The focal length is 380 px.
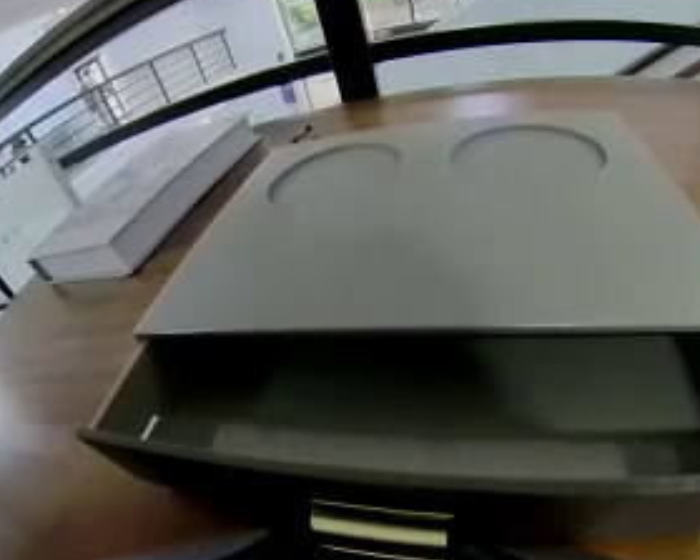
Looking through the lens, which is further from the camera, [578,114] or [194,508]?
[578,114]

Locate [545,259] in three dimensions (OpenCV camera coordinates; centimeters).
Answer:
(7.0, -0.9, 12.7)

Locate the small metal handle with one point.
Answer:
[380, 528]

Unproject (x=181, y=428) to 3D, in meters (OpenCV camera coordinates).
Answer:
(-0.082, 0.068, 0.165)

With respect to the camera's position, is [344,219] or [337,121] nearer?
[344,219]

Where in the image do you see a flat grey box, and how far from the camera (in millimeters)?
[447, 219], 161 millimeters

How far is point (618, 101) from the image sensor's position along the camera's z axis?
13.67 inches

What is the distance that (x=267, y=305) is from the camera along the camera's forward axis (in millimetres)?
150

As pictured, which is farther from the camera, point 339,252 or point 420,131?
point 420,131

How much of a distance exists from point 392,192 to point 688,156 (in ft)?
0.869

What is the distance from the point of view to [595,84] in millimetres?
399

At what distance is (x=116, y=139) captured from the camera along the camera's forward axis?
2.339ft

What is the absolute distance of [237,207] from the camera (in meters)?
0.228

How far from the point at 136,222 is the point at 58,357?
13.6 centimetres

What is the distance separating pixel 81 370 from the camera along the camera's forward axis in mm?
244

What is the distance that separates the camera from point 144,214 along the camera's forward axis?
0.334 m

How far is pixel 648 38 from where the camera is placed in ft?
1.412

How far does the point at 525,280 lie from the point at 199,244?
16.6 centimetres

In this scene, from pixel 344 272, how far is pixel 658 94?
464mm
